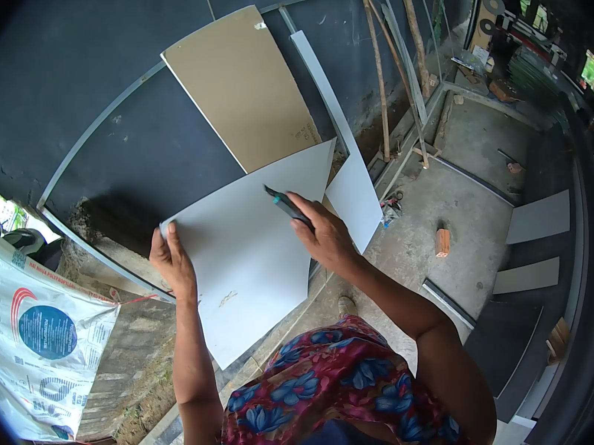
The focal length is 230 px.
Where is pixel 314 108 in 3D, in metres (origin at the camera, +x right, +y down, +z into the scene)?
(0.102, -0.656, 1.207)

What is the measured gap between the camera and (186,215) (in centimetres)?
33.7

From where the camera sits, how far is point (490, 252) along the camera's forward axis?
3.801 feet

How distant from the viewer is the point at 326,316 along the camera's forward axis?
1.222 meters

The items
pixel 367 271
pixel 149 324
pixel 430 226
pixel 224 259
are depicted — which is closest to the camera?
pixel 367 271

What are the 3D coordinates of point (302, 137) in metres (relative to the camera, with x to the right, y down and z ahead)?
(0.021, -0.335, 0.864)

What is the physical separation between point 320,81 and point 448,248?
1.184 m

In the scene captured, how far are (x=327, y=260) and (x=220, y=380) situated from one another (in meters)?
1.092

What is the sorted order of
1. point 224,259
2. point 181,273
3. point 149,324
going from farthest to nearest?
point 149,324
point 224,259
point 181,273

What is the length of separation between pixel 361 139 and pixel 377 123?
0.311 metres

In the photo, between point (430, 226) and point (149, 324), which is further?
point (430, 226)

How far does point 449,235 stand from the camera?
1235 mm

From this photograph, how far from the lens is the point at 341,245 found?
0.336 m

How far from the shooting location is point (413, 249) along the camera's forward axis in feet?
4.274

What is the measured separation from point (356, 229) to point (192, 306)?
1015 millimetres

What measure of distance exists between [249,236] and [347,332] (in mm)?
321

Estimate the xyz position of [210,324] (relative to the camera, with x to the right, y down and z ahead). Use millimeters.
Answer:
(-256, 301, 594)

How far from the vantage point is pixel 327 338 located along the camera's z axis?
1.339 feet

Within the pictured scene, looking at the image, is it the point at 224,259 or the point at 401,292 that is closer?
the point at 401,292

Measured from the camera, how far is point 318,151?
2.057ft

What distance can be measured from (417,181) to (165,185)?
5.041ft

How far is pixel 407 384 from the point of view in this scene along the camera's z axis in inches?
7.34
